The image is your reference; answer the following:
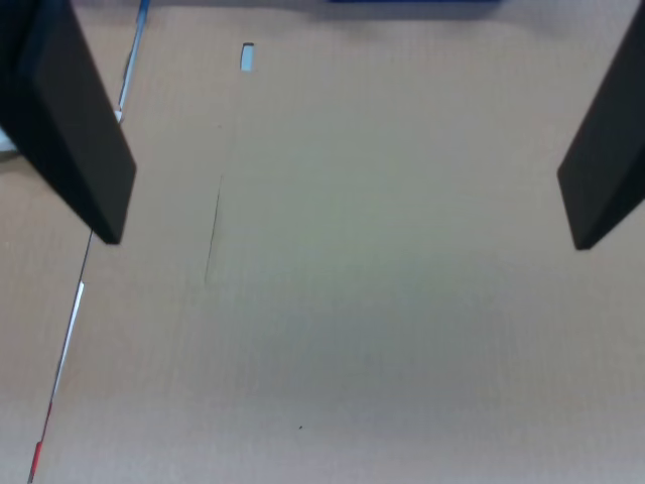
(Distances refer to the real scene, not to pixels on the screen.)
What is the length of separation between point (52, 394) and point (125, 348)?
0.04 meters

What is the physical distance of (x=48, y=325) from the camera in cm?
35.7

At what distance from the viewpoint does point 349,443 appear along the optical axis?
32.9 centimetres

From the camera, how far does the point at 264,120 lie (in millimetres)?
433

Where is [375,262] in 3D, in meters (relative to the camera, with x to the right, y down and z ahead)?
(0.031, 0.014, 0.381)

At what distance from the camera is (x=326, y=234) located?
15.35 inches

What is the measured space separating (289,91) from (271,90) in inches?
0.51

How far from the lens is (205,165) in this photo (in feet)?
1.36

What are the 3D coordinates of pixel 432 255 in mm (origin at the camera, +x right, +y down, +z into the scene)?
(66, 9, 384)

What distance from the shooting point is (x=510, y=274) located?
1.242 ft

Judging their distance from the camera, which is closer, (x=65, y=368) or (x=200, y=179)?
(x=65, y=368)

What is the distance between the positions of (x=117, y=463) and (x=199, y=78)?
26.6 centimetres

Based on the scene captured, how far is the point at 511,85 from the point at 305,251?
20.1cm

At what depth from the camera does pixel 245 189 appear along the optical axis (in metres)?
0.41

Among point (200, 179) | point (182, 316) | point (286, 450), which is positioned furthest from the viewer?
point (200, 179)

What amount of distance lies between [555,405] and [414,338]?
0.271ft

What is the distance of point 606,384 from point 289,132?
25.0 centimetres

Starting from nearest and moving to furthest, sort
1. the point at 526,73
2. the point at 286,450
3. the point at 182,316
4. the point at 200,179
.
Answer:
the point at 286,450 < the point at 182,316 < the point at 200,179 < the point at 526,73

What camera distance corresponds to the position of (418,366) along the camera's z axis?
0.35 metres

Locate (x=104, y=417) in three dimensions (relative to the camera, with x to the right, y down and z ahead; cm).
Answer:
(-11.7, 9.4, 33.3)

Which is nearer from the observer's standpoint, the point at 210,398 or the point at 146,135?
the point at 210,398

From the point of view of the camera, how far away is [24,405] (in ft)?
1.10

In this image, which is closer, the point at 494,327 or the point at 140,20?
the point at 494,327
